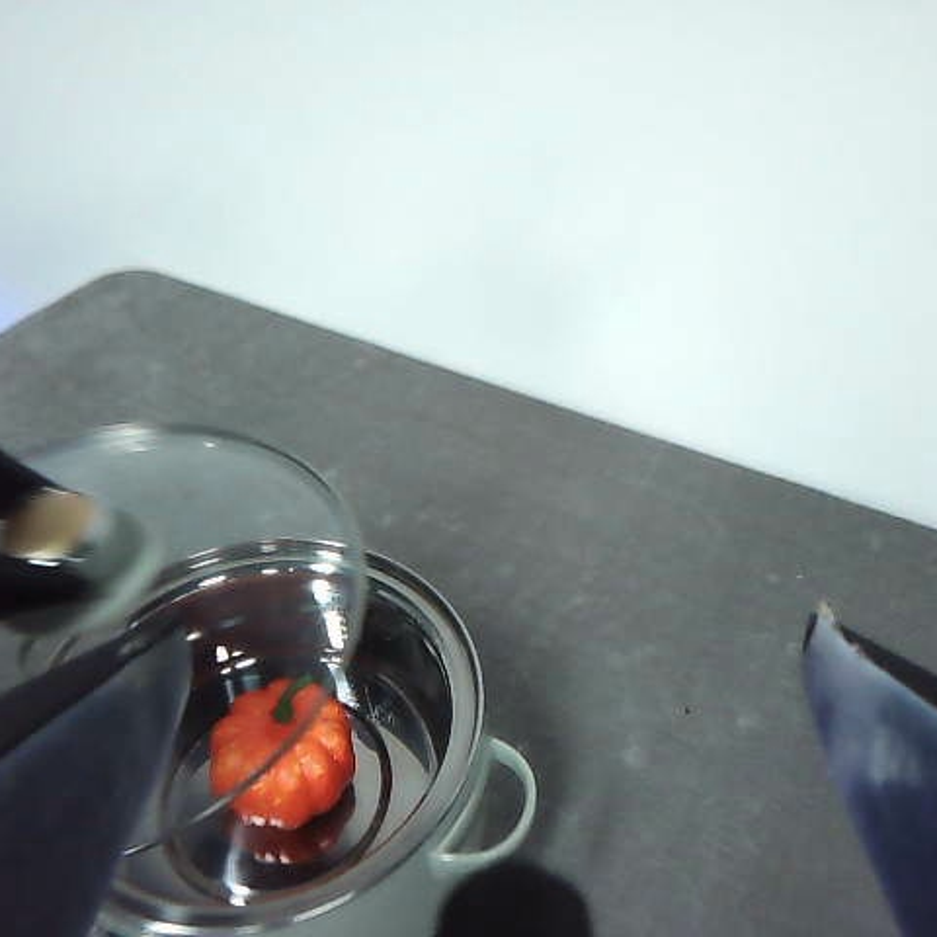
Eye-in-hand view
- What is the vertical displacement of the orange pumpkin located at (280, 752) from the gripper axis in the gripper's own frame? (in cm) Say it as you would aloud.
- Twenty-three centimetres down.
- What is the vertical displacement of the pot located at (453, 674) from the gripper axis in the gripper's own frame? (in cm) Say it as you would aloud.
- Twenty-one centimetres down.
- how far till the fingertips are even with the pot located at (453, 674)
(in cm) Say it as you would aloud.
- Thirty centimetres.
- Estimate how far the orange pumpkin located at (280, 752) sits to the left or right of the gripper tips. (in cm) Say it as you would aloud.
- Eleven centimetres left.
